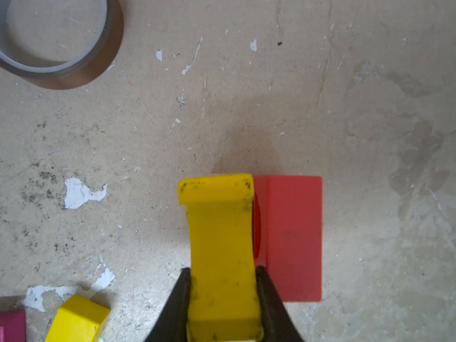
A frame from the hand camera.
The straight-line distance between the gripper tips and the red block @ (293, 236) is 1.7 inches.
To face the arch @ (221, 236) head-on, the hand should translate 0.1 inches to the right and 1.1 inches up.
